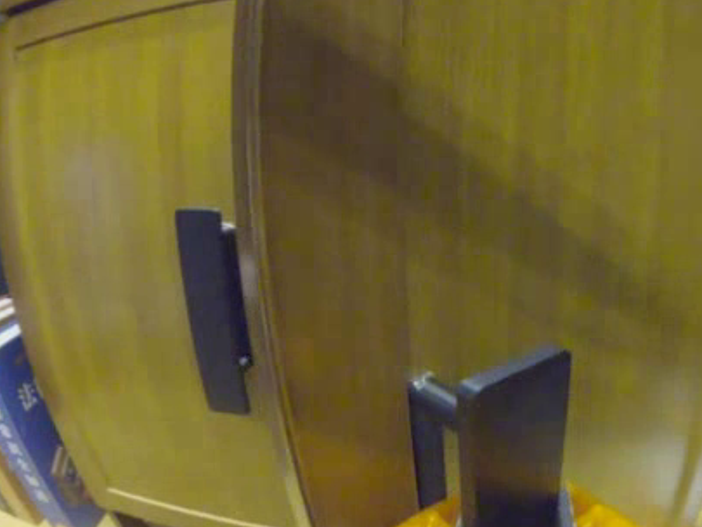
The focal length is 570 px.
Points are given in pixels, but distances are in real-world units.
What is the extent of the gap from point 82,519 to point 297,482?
590 millimetres

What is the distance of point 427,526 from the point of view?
118mm

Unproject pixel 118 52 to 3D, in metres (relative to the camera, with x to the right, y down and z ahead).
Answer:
(-0.172, -0.161, 0.338)

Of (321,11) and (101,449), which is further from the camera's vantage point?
(101,449)

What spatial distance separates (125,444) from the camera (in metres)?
0.451

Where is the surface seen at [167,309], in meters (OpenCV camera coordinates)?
(-0.135, 0.035, 0.384)

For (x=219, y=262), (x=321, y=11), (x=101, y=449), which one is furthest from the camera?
(x=101, y=449)

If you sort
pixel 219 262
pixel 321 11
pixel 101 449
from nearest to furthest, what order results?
pixel 321 11
pixel 219 262
pixel 101 449

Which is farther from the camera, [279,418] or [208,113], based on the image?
[208,113]

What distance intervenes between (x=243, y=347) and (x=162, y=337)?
89mm

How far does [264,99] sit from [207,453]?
38.7 cm

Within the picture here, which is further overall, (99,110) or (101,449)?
(101,449)

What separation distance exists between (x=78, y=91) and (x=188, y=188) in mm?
131

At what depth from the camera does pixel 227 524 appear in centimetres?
44.7

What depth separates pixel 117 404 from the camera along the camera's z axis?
17.12 inches

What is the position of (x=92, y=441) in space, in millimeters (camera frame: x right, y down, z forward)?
(-258, 180, 463)

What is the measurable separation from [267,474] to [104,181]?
0.276 meters

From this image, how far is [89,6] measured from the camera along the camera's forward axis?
0.335 m

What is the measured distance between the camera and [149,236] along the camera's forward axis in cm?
37.0

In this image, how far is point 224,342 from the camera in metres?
0.340

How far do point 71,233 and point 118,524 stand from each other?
0.379 metres

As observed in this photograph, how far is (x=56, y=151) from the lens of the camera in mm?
374

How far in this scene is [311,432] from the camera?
13.9cm
